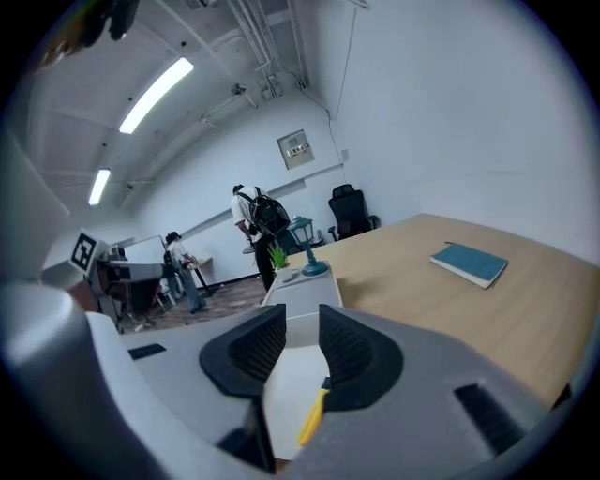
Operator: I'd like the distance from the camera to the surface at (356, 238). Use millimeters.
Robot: The surface at (356, 238) sits about 844 millimetres away.
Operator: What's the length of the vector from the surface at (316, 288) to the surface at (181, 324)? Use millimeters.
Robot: Just about 2824 millimetres.
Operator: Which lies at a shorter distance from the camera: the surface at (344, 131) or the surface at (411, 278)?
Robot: The surface at (411, 278), it seems.
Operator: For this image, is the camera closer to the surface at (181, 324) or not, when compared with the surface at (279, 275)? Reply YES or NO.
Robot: NO
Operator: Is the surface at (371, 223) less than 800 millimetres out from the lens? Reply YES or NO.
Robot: NO
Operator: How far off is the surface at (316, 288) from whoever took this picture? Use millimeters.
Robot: 356 millimetres from the camera.
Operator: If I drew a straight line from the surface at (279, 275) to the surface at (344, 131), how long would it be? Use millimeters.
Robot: 2041 millimetres
